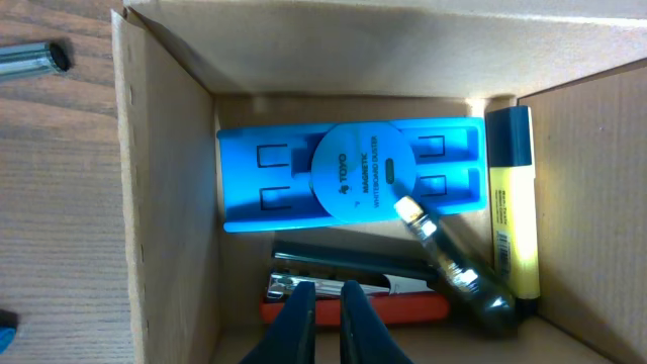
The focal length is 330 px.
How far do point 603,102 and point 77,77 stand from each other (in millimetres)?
260

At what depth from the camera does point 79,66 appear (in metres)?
0.169

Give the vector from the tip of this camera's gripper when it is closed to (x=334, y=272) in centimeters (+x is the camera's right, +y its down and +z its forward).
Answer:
(0.6, 1.6, 8.6)

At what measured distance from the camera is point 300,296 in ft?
0.266

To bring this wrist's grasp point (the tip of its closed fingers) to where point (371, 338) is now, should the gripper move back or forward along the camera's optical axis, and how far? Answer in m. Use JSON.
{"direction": "back", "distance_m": 0.034}

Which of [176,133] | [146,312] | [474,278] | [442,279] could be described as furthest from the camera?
[442,279]

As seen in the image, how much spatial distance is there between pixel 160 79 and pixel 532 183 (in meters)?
0.191

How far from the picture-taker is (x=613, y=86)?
0.480ft

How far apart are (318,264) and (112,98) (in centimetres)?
14.1

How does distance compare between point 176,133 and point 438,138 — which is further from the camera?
point 438,138

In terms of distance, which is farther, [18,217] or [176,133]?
[18,217]

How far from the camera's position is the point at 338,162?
163 mm

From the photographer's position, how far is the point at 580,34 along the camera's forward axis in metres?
0.110

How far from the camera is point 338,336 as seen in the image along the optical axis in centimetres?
17.2

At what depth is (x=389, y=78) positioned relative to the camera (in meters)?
0.157

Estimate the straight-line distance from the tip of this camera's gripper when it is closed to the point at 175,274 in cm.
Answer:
5.4

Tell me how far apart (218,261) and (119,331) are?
69 mm

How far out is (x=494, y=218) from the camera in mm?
195

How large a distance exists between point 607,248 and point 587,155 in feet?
0.146

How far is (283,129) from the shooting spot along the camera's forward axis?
0.170 metres

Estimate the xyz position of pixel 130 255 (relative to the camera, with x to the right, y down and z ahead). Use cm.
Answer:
(-5.1, 1.9, 8.6)

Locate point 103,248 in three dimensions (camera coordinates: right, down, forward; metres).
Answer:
(-0.120, 0.035, 0.176)

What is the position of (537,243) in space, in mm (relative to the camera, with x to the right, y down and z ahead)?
(123, 35, 190)

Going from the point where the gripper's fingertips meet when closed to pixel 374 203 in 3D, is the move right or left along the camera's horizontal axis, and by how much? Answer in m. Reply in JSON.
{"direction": "right", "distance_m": 0.026}

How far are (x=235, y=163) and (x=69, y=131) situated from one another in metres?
0.089

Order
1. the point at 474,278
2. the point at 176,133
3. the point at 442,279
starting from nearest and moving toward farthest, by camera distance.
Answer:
the point at 176,133 < the point at 474,278 < the point at 442,279
